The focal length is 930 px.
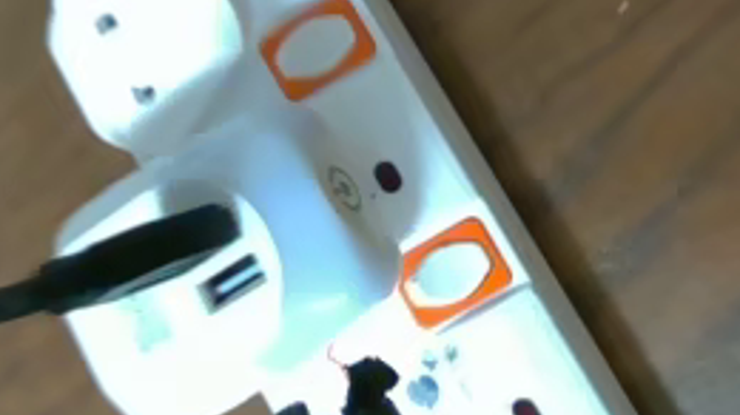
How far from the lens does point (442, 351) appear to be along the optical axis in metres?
0.190

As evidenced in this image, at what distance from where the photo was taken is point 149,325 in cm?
17.4

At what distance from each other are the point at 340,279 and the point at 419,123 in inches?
1.68

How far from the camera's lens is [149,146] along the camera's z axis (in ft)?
0.671

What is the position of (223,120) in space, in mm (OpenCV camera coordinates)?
(-32, -19, 198)

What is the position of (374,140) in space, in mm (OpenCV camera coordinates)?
(1, -14, 190)

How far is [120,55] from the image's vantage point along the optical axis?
0.666 ft

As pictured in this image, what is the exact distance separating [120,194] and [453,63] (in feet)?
0.255

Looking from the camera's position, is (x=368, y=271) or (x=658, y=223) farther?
(x=658, y=223)

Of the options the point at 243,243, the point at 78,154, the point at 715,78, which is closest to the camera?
the point at 243,243

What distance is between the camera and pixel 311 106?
19.2 centimetres

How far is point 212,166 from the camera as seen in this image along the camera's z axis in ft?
0.546

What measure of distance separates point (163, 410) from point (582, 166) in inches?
3.90

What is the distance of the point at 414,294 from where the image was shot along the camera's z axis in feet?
0.624

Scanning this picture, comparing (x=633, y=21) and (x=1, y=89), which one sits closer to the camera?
(x=633, y=21)

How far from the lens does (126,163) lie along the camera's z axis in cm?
24.2

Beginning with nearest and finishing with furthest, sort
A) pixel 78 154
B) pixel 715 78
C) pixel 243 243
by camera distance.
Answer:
pixel 243 243
pixel 715 78
pixel 78 154

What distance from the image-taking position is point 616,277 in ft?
0.654

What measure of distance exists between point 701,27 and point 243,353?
0.358 ft

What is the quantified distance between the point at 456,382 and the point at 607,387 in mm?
31

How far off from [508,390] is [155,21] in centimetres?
10.7

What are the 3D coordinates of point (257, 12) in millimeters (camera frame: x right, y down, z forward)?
(-24, -41, 192)
